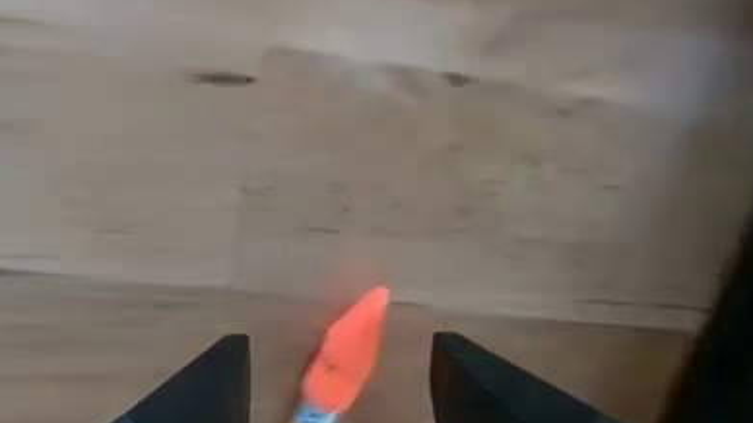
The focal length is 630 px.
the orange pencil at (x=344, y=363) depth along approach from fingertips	1.1 cm
